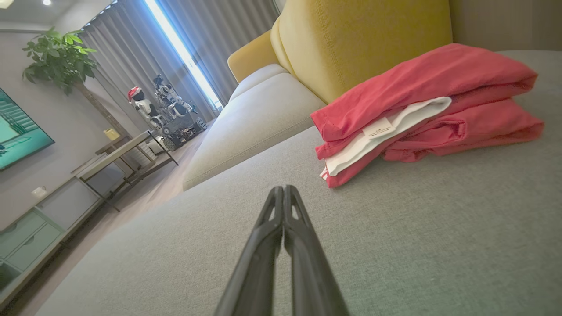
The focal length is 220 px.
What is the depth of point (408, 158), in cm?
22.5
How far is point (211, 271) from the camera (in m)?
0.243
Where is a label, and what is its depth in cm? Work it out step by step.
Location: (381, 127)
Opposite edges: (366, 135), (390, 123)
Span in pixels = sqrt((390 - 366)^2 + (135 - 123)^2) = 27 px
Actual span ≈ 2.6 cm
Depth = focal length * actual span / span in pixels = 220 * 2.6 / 27 = 21.2 cm
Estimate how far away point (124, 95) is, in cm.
346.5
